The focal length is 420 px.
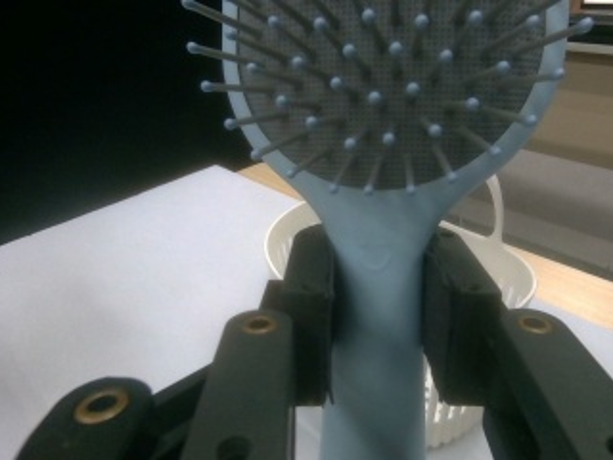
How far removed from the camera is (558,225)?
5.645 feet

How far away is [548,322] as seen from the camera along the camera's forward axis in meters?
0.067

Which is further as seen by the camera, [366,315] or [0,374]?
[0,374]

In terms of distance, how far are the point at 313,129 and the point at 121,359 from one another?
304mm

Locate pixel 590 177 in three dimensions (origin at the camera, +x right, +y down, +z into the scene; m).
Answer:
(1.474, -0.273, 2.042)

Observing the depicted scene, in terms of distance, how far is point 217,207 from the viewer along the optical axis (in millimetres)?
520

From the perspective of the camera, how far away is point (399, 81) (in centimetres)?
7.7

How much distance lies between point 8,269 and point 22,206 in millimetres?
241

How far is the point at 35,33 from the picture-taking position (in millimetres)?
608

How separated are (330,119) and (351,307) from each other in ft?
0.128

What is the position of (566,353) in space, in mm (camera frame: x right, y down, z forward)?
(39, 19, 60)

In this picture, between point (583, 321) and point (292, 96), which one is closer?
point (292, 96)

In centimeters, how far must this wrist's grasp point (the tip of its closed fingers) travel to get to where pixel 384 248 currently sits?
2.6

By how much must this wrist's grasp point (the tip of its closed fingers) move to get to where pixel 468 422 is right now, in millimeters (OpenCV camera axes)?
(78, 107, 126)

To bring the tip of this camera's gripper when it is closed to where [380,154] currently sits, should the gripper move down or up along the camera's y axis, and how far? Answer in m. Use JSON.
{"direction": "up", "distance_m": 0.021}

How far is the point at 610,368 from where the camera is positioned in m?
0.285

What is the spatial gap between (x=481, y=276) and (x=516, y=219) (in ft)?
6.308

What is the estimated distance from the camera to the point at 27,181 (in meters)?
0.631

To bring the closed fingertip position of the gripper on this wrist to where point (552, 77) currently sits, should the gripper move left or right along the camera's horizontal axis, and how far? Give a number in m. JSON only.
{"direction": "right", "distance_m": 0.025}

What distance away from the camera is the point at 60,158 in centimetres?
66.3

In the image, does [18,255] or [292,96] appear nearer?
[292,96]

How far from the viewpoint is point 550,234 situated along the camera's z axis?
5.436 ft

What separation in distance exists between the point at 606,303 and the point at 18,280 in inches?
21.93

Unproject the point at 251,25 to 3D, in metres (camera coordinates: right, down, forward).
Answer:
(-0.010, -0.040, 0.082)

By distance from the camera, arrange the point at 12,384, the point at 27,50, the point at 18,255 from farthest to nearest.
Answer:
the point at 27,50
the point at 18,255
the point at 12,384

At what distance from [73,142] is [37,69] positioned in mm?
111

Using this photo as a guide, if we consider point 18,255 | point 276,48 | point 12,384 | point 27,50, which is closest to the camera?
point 276,48
